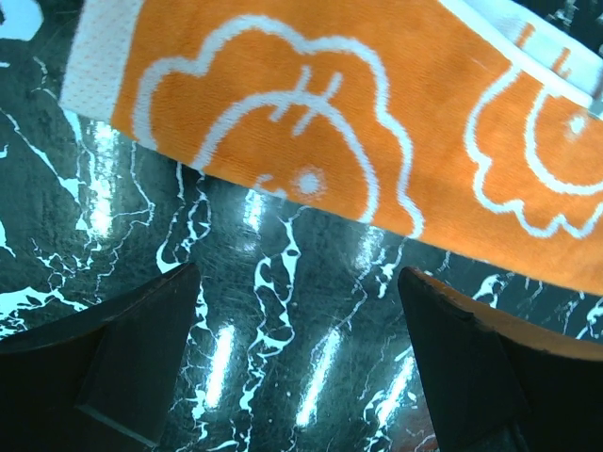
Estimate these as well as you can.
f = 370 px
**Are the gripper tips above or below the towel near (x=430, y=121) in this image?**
The gripper tips appear below the towel near (x=430, y=121) in the image.

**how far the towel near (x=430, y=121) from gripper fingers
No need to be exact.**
It measures 108 mm.

